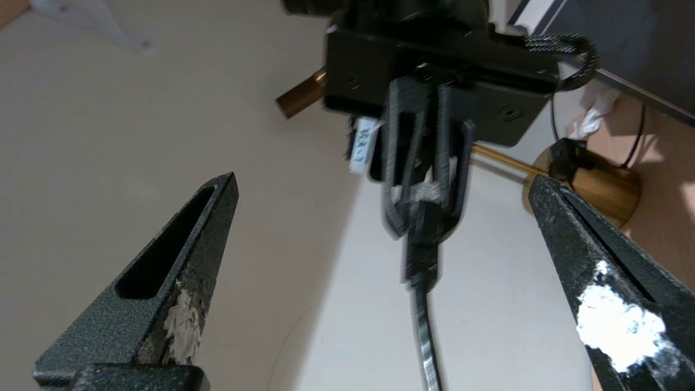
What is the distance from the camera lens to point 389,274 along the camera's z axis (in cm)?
46.9

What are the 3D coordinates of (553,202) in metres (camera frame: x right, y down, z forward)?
(0.056, 0.002, 0.102)

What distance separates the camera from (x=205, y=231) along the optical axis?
9.4 cm

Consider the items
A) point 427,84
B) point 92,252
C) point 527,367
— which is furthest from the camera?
point 527,367

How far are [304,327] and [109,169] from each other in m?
0.268

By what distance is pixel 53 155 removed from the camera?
1.324ft

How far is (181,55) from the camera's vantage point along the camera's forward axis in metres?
0.527

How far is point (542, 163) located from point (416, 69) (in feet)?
1.638

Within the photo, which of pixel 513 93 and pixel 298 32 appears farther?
pixel 298 32

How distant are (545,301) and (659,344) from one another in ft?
1.762

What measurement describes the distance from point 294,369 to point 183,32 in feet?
1.548

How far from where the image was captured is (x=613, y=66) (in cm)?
45.8

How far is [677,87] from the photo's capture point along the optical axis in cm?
46.3

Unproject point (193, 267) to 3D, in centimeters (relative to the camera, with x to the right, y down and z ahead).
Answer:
(-3.4, 1.6, 8.6)

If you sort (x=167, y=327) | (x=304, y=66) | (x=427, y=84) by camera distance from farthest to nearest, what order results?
(x=304, y=66)
(x=427, y=84)
(x=167, y=327)

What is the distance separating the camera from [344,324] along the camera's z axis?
41.8 centimetres

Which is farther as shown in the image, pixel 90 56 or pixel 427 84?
pixel 90 56

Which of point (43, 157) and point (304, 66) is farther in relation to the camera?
point (304, 66)

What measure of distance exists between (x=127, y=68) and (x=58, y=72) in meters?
0.072

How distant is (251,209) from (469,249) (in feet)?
0.983

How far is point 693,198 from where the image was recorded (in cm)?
46.7

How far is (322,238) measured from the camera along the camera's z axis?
463 millimetres

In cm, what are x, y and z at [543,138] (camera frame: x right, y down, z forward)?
(37.1, -10.7, 72.1)
